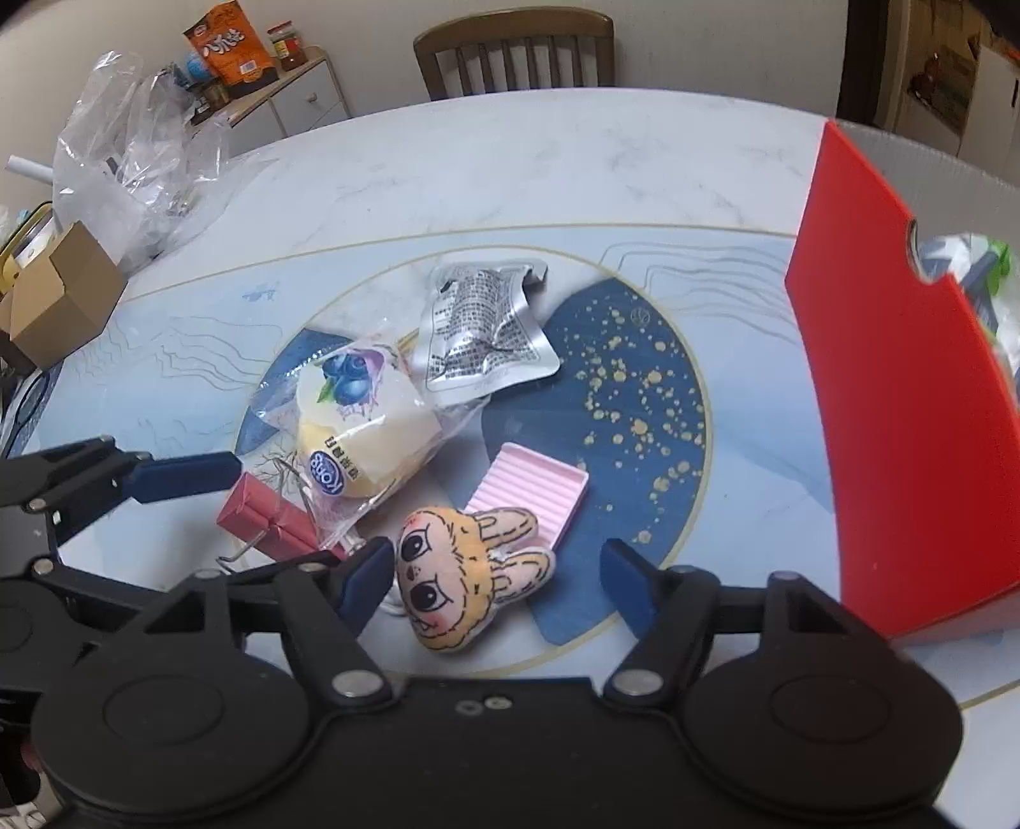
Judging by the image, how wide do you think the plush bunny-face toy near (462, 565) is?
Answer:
5.2 cm, roughly.
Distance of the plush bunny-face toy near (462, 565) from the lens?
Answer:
Somewhere near 15.2 cm.
